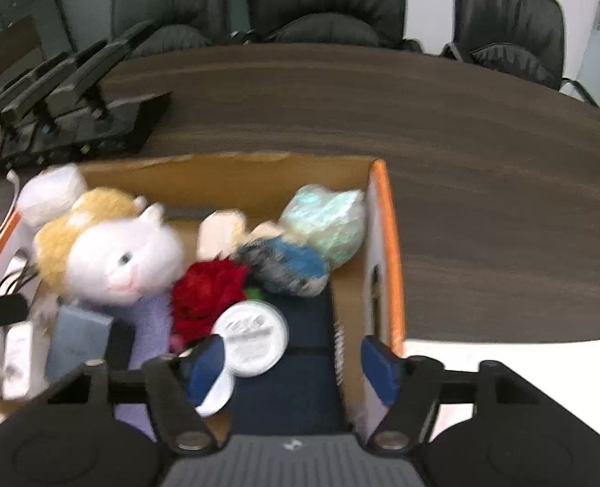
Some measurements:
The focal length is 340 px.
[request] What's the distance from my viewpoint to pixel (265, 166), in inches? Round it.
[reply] Approximately 10 in.
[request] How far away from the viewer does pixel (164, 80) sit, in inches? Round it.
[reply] I'd say 20 in.
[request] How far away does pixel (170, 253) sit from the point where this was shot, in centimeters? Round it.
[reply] Looks like 19 cm.
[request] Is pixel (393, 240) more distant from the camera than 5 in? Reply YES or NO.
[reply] YES
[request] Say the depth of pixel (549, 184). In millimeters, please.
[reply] Roughly 332 mm from the viewpoint.
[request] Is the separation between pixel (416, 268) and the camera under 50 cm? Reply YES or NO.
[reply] YES
